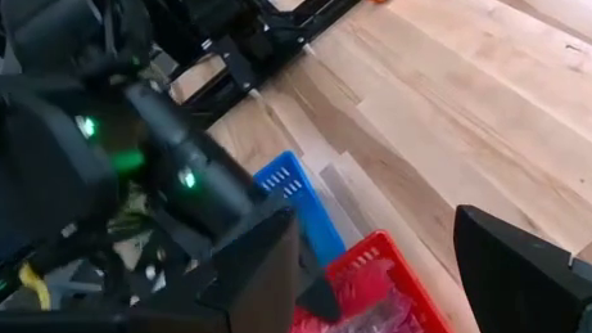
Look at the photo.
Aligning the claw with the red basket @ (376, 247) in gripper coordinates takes 1.9 cm right and 15.2 cm down.
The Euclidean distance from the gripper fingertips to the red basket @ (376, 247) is 26.9 cm.
